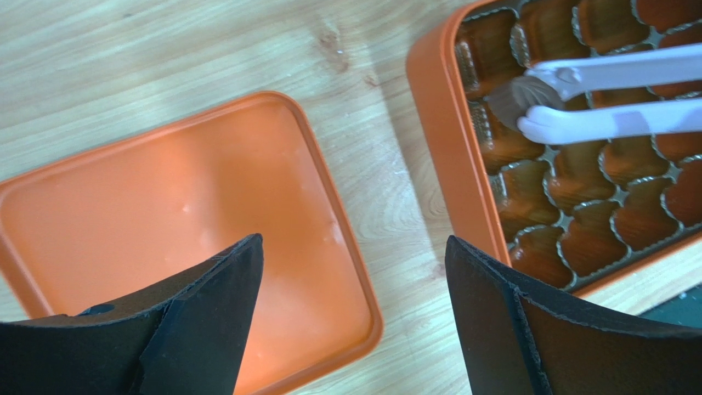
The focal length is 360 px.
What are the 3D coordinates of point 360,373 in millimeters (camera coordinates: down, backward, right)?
(127, -260, 3)

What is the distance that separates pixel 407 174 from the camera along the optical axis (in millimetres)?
244

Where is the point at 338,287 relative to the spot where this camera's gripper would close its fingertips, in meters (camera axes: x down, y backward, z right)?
(0.040, -0.094, -0.011)

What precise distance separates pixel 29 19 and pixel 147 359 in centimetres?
21.9

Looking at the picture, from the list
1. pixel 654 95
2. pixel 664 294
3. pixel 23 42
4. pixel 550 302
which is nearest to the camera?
pixel 550 302

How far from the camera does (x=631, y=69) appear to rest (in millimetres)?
159

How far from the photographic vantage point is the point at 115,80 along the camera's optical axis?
0.20 m

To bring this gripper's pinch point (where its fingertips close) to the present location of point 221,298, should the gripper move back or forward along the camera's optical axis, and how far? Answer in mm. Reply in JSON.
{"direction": "back", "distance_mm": 48}

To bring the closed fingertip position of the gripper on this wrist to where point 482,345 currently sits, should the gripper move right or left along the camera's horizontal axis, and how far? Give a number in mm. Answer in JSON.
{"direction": "right", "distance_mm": 38}

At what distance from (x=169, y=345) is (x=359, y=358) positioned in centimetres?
19.2

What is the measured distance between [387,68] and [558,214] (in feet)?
0.46

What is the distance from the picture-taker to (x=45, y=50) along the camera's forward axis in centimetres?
19.0

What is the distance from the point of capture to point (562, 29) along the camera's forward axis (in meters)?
0.22

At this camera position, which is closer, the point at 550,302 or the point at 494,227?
the point at 550,302

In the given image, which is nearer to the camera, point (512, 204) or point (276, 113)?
point (276, 113)

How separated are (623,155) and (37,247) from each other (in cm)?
38.0

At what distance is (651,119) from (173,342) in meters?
0.20

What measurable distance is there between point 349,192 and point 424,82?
3.28 inches

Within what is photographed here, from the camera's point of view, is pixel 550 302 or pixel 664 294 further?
pixel 664 294

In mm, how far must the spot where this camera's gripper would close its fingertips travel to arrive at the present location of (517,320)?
78

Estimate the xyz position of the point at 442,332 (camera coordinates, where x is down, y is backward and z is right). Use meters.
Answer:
(0.099, -0.269, 0.066)

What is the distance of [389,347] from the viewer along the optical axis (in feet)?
0.86

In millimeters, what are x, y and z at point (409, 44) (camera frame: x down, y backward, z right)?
(-102, -230, 35)

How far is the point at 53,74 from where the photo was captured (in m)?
0.19

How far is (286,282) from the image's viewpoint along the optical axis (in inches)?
9.27

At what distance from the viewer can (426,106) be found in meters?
0.22

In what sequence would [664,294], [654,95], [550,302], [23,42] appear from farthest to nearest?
[664,294]
[654,95]
[23,42]
[550,302]
